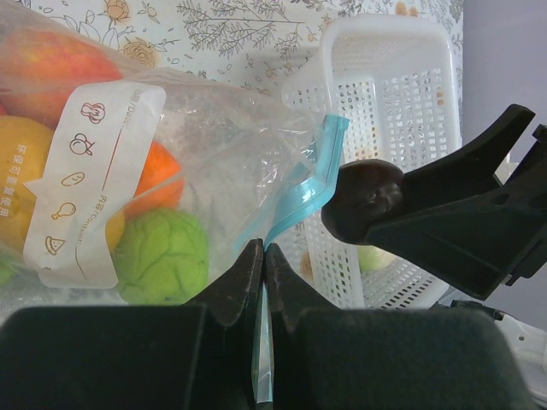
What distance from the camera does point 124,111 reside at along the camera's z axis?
18.5cm

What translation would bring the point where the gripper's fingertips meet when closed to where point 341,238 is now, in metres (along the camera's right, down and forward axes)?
(0.057, 0.005, 0.100)

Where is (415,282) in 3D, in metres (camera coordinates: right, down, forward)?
(0.214, 0.107, 0.480)

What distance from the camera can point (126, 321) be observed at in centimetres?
3.3

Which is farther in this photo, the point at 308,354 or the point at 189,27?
the point at 189,27

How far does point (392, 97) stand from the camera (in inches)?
19.28

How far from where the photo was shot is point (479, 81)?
0.719 metres

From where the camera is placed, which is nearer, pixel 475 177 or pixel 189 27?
pixel 475 177

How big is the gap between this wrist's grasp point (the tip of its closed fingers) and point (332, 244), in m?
0.211

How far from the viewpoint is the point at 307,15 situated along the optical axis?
41.2 centimetres

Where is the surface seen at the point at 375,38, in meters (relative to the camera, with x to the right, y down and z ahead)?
(0.112, -0.176, 0.343)

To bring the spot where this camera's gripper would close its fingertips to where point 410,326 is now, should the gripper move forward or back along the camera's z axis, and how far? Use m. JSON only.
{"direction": "back", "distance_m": 0.117}

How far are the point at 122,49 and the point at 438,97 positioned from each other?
39.4 centimetres

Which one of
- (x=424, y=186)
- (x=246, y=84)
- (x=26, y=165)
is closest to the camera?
(x=26, y=165)

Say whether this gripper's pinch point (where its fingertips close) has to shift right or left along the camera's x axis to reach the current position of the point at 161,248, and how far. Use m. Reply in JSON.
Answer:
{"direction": "left", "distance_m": 0.066}

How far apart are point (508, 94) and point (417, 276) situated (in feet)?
1.572

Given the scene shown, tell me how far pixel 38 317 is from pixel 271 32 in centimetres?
40.5

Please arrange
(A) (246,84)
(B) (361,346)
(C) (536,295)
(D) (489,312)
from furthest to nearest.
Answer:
(C) (536,295) → (D) (489,312) → (A) (246,84) → (B) (361,346)

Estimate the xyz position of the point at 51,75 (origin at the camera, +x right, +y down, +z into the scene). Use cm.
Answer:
(-14.2, -8.7, 21.8)

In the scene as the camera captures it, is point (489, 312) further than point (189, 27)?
Yes

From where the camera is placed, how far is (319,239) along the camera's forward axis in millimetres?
374

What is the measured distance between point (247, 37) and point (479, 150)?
25.5 centimetres

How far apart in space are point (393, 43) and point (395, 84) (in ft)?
0.345

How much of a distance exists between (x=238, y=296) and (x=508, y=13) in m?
0.871

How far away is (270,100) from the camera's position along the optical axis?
0.375 metres

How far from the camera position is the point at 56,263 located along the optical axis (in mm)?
179

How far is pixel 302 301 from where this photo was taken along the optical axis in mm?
81
